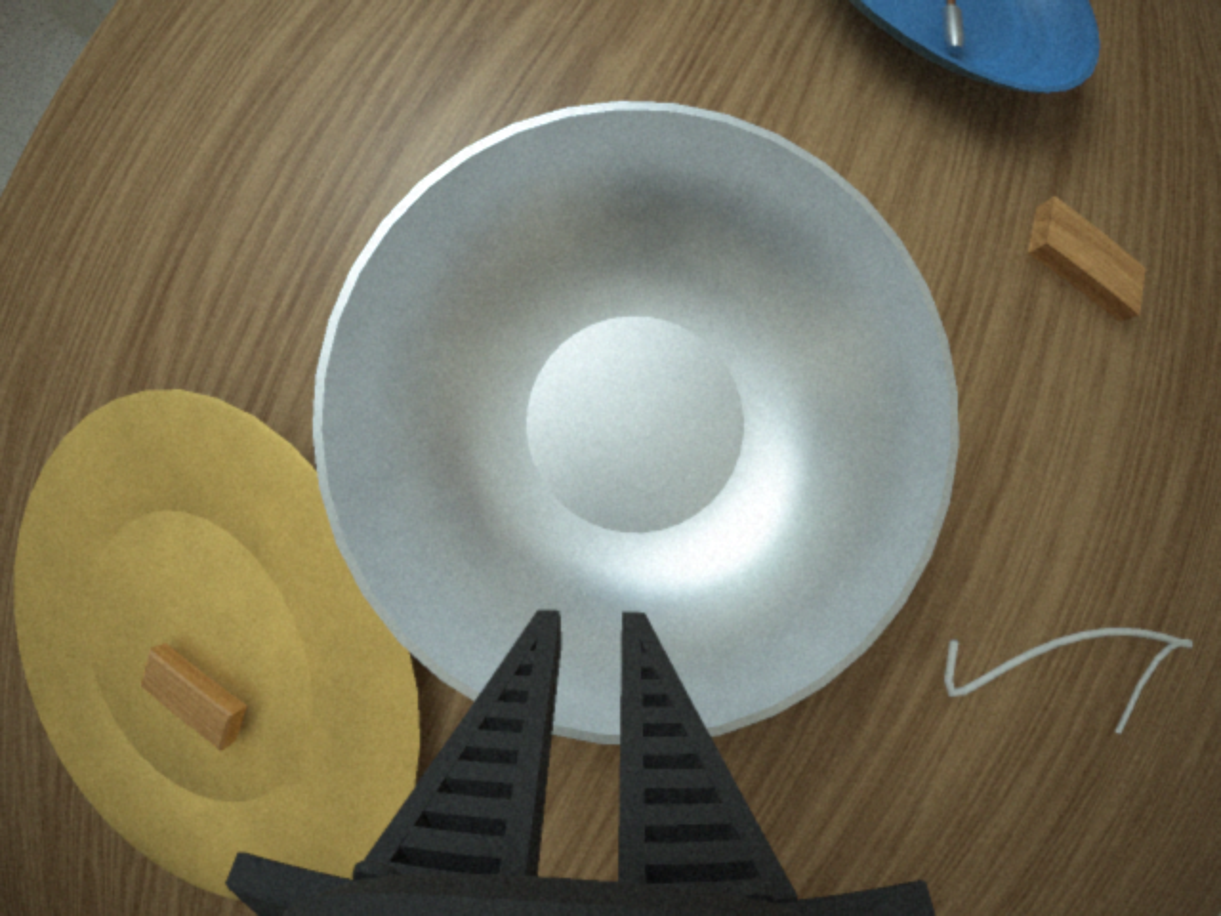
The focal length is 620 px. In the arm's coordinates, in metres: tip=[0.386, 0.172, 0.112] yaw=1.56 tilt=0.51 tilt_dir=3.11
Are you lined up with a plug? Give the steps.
Plug: at (952, 27)
Where the gripper would land: (601, 554)
Gap right in the picture ≈ 0.157 m
Gap up in the picture ≈ 0.235 m
Picture right, in the arm's axes = (cos(yaw), sin(yaw)) = (cos(1.56), sin(1.56)) = (0.011, 1.000)
Picture up, in the arm's axes = (-sin(yaw), cos(yaw)) = (-1.000, 0.011)
Move = gap right × picture right + gap up × picture up = 0.157 × (0.011, 1.000) + 0.235 × (-1.000, 0.011) = (-0.233, 0.160) m
Goal = tip + move = (0.386, 0.172) + (-0.233, 0.160) = (0.153, 0.332) m
Distance to move = √((-0.233)² + 0.160²) = 0.283 m
Lined up (within 0.02 m)? 0.283 ≥ 0.02, so no
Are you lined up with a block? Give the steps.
Block: at (193, 695)
Where the gripper would land: (601, 554)
Gap right in the picture ≈ -0.163 m
Gap up in the picture ≈ -0.066 m
Picture right, in the arm's axes = (cos(yaw), sin(yaw)) = (cos(1.56), sin(1.56)) = (0.011, 1.000)
Picture up, in the arm's axes = (-sin(yaw), cos(yaw)) = (-1.000, 0.011)
Move = gap right × picture right + gap up × picture up = -0.163 × (0.011, 1.000) + (-0.066) × (-1.000, 0.011) = (0.064, -0.164) m
Goal = tip + move = (0.386, 0.172) + (0.064, -0.164) = (0.450, 0.008) m
Distance to move = √(0.064² + (-0.164)²) = 0.176 m
Lined up (within 0.02 m)? 0.176 ≥ 0.02, so no
